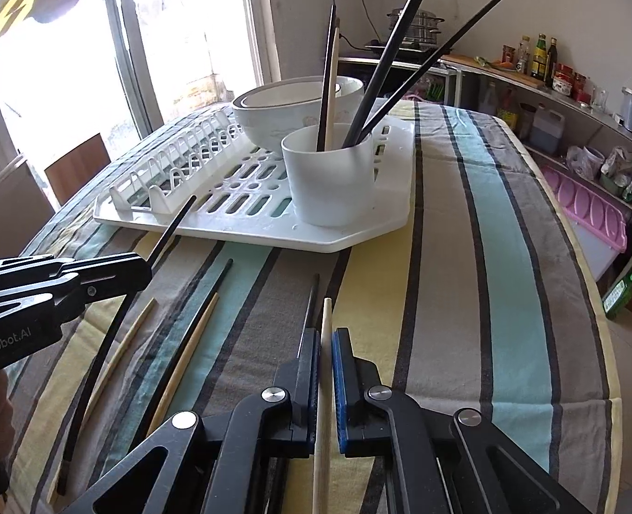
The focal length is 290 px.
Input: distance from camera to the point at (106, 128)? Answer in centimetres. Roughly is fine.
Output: 92 centimeters
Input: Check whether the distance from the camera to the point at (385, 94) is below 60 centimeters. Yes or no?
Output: no
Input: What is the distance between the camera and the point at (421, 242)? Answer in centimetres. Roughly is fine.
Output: 21 centimeters
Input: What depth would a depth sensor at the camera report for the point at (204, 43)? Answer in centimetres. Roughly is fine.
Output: 150 centimeters
